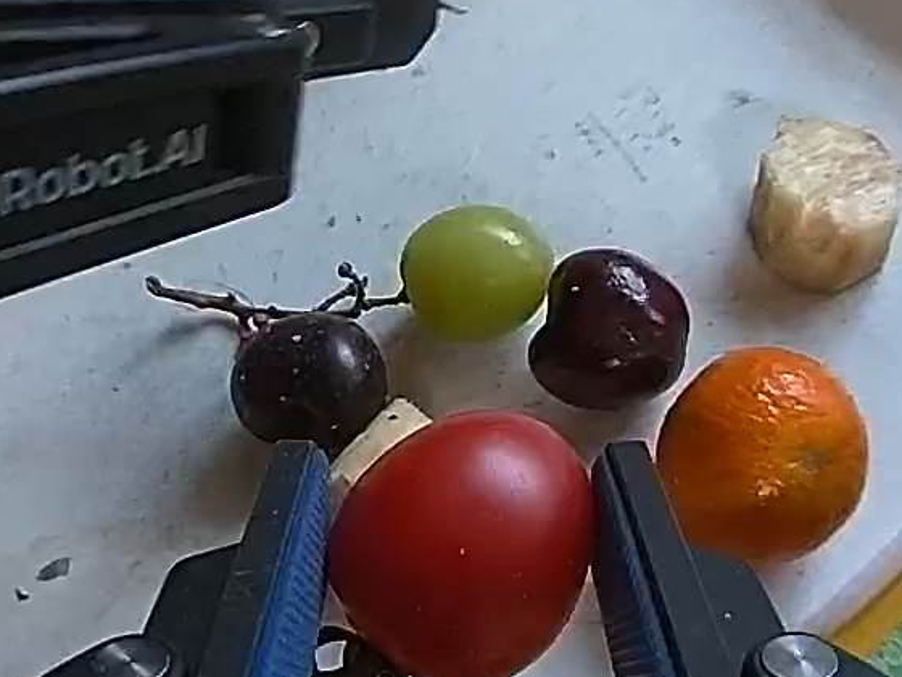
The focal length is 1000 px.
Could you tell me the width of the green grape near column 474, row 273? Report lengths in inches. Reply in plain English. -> Measured across, the green grape near column 474, row 273 comes to 1 inch.
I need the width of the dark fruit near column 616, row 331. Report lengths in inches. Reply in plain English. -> A gripper closing on the dark fruit near column 616, row 331 needs an opening of about 1 inch.
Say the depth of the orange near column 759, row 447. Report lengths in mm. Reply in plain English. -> The camera sees the orange near column 759, row 447 at a depth of 142 millimetres.
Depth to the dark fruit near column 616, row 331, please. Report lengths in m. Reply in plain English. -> The dark fruit near column 616, row 331 lies at roughly 0.17 metres from the camera.
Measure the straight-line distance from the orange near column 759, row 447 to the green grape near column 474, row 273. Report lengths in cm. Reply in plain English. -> The orange near column 759, row 447 and the green grape near column 474, row 273 are 6 centimetres apart.
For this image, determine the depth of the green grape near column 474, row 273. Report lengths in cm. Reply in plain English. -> The green grape near column 474, row 273 appears at a camera distance of 18 centimetres.
